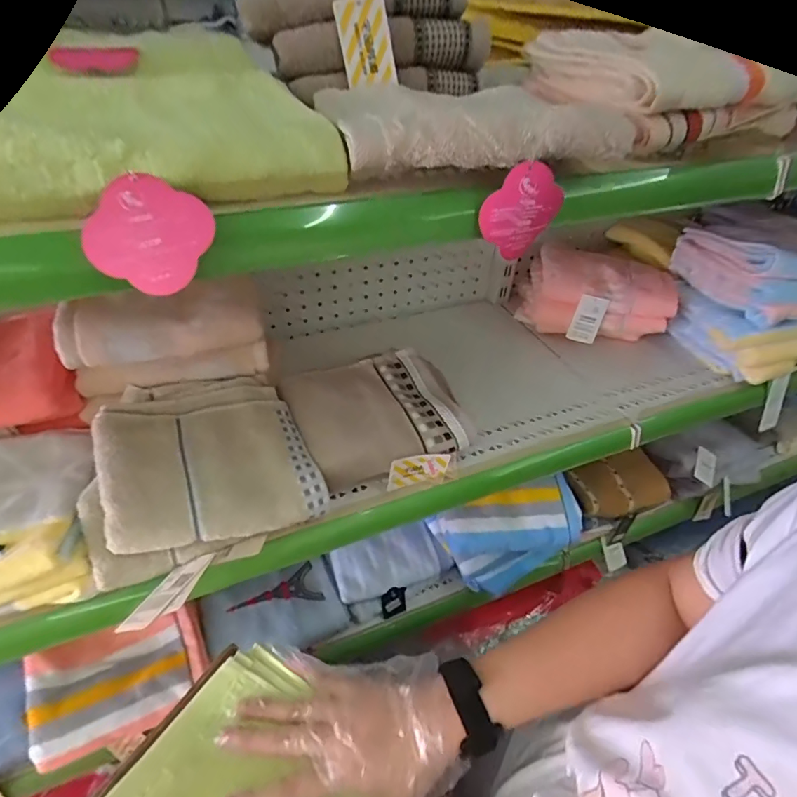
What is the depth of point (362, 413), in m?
0.52
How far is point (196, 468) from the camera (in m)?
0.44
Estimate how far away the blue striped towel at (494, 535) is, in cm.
73.0
